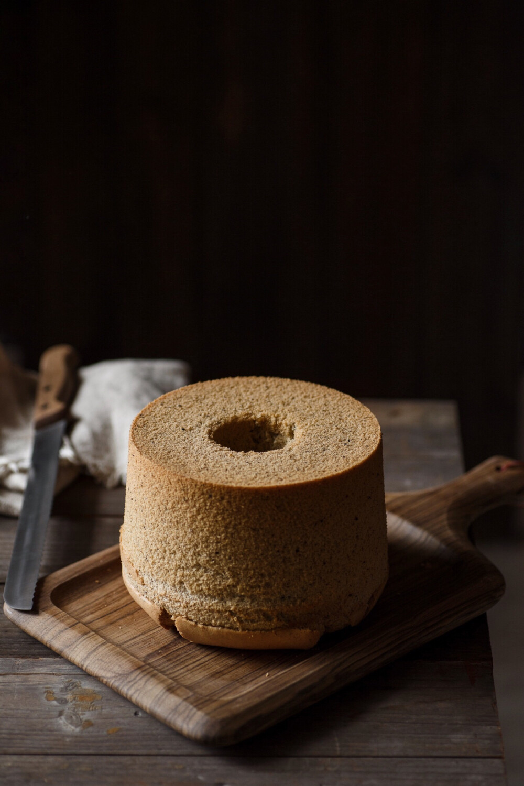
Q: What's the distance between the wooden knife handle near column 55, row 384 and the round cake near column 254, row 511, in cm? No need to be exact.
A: About 37 cm
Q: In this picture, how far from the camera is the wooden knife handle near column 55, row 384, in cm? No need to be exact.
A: About 103 cm
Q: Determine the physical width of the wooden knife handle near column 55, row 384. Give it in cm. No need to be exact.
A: About 3 cm
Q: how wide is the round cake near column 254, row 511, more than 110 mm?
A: Yes
